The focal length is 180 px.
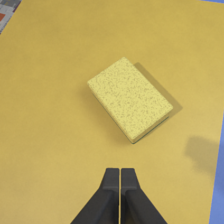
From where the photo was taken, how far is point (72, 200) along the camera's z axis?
24.1 centimetres

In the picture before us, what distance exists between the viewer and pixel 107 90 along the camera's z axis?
0.249 meters

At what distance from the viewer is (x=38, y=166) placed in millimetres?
264

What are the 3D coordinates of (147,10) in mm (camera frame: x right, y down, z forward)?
(68, -194, 341)

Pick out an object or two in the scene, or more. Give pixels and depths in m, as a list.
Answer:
- sponge (130, 99): 0.240 m

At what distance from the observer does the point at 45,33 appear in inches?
13.99

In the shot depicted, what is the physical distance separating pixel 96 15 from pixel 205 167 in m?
0.331

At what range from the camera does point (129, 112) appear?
0.766ft

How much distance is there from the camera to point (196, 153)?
0.238 meters

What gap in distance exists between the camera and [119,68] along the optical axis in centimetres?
25.9

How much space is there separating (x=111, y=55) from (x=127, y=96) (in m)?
0.110

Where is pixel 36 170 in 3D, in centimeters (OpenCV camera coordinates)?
(-10.9, 8.5, 26.3)

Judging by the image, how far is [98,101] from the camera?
0.944 feet
